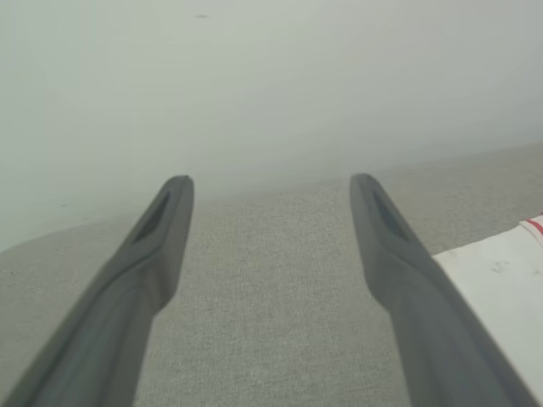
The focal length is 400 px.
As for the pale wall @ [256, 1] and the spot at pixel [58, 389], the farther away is the pale wall @ [256, 1].
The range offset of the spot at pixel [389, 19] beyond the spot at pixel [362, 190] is 361 millimetres.
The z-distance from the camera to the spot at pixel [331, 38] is 468 millimetres.
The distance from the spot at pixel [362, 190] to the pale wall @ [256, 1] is 419 millimetres.
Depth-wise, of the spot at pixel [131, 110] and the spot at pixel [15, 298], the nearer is the spot at pixel [15, 298].
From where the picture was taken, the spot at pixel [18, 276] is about 383 millimetres away.
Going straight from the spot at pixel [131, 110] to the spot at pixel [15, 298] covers 263 millimetres.
